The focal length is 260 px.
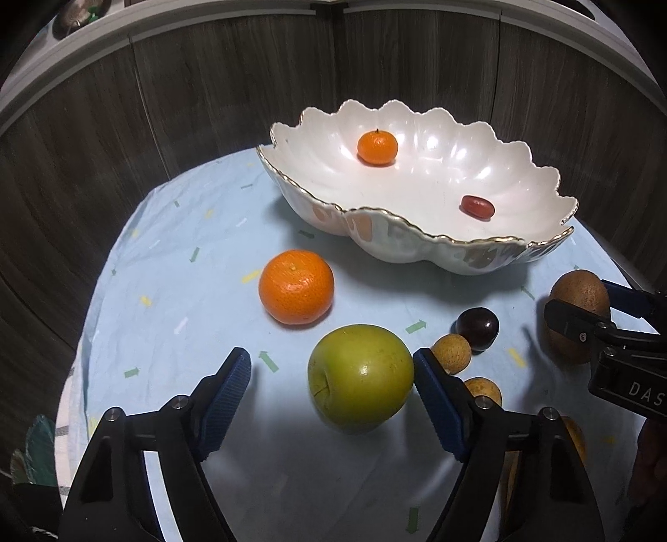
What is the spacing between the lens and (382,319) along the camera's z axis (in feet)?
0.50

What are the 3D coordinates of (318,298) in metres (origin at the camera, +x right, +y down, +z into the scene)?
(-0.006, 0.008, 0.138)

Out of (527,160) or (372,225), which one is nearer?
(372,225)

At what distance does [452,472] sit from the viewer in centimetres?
9.0

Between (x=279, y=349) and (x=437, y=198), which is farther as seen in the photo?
(x=437, y=198)

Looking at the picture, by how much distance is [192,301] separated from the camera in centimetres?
16.5

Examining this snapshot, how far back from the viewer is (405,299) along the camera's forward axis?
16.1 centimetres

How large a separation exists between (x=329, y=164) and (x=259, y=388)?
23.1cm

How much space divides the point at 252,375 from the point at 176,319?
7.4 cm

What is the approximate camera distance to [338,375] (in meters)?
0.09

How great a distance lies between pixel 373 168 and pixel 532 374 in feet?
0.82

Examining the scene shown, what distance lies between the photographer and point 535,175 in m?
0.18

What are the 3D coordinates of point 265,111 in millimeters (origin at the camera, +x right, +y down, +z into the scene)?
(-133, -352, 426)

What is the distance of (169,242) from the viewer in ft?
0.69

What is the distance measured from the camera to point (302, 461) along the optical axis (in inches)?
4.00

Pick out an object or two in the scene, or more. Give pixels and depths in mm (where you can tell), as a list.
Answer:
- small mandarin (377,146): 249 mm
- red grape tomato (477,206): 195 mm
- brown kiwi (579,294)
- white scalloped bowl (517,166): 206 mm
- large orange (297,299): 133 mm
- green apple (361,377): 90 mm

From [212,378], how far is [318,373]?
0.141 ft

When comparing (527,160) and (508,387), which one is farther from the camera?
(527,160)
